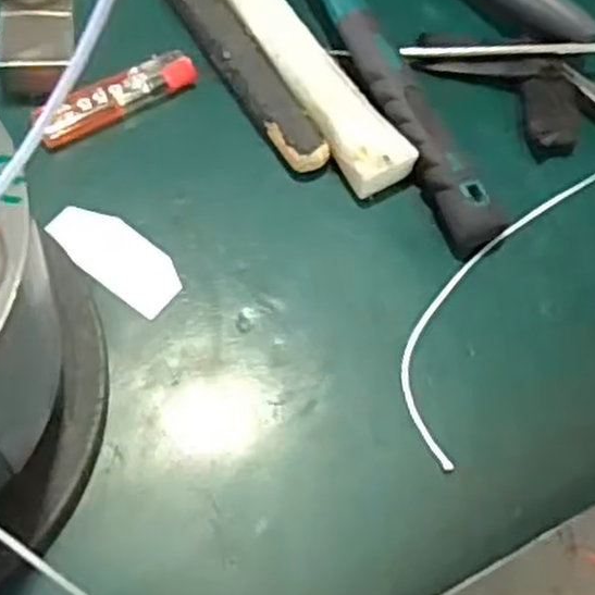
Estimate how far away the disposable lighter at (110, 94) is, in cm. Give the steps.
Edges: (42, 142), (197, 70)
True size ≈ 8.8 cm
Size in pixels = √((197 − 42)² + (142 − 70)²) = 171 px
Focal length ≈ 870 px
Distance from the camera = focal length × true size ÷ size in pixels = 870 × 8.8 ÷ 171 = 44.8 cm
